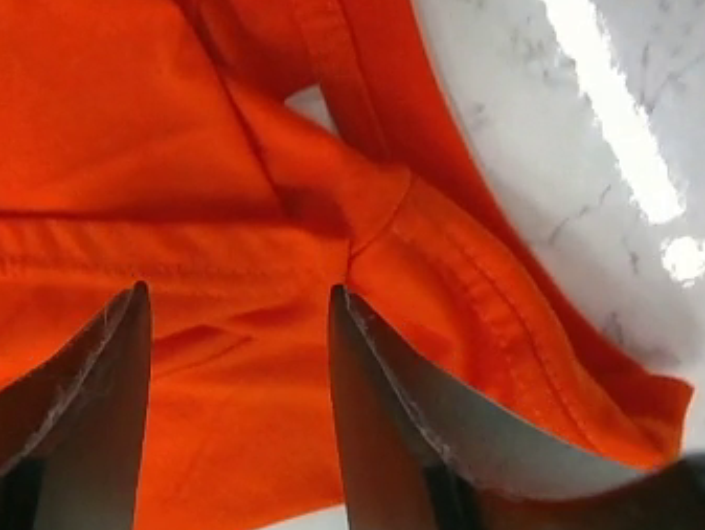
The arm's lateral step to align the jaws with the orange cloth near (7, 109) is 5.9 centimeters left.
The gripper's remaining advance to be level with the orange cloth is 7.2 centimeters.
